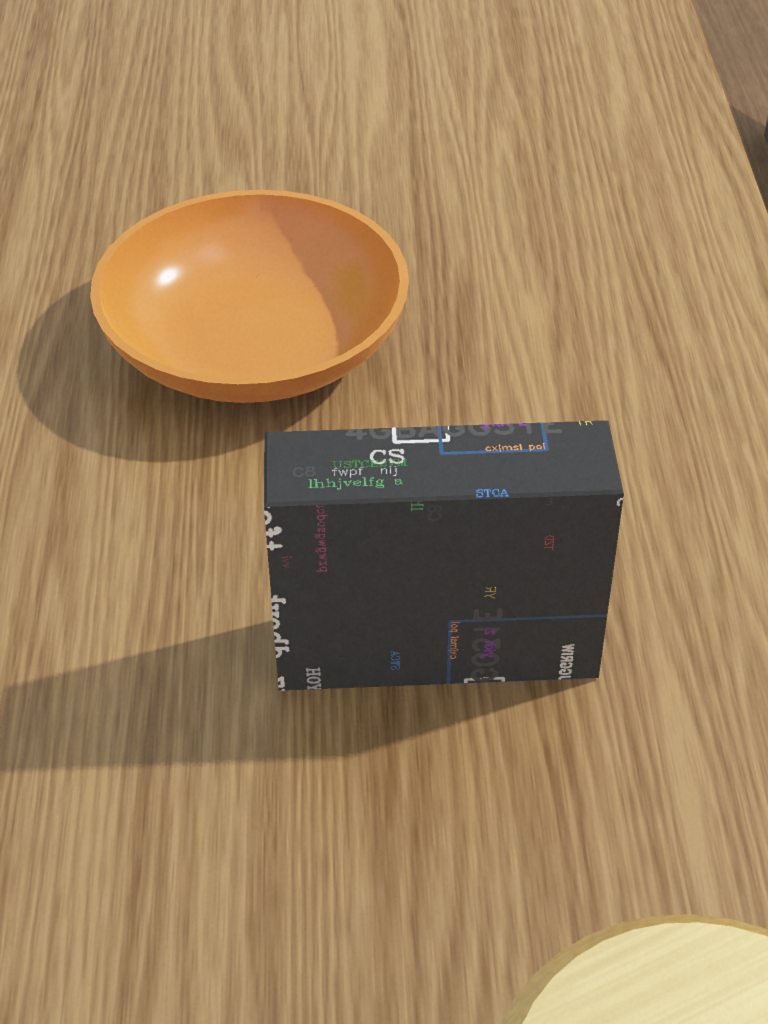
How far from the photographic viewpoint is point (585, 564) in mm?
430

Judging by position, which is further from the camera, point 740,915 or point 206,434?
point 206,434

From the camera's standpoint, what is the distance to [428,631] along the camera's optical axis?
0.446m

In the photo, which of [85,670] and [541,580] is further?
[85,670]

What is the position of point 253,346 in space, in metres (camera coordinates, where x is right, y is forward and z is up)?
(-0.045, 0.563, 0.057)

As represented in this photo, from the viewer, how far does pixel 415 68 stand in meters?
0.699

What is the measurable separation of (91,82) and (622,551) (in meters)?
0.335

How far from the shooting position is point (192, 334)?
0.567 m

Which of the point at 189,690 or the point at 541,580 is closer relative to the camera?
the point at 541,580

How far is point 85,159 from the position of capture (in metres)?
0.651

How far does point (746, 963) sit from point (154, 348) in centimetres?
33.8

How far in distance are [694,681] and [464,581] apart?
0.259 feet

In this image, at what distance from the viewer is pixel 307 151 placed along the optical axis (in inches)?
25.76

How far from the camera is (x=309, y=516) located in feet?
1.353

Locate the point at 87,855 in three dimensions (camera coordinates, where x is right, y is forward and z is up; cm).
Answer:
(-7.6, 42.4, -8.9)

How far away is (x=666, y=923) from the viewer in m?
0.285

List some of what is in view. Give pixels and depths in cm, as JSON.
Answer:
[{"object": "bowl", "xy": [250, 294], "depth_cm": 58.3}]

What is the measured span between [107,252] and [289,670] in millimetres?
184
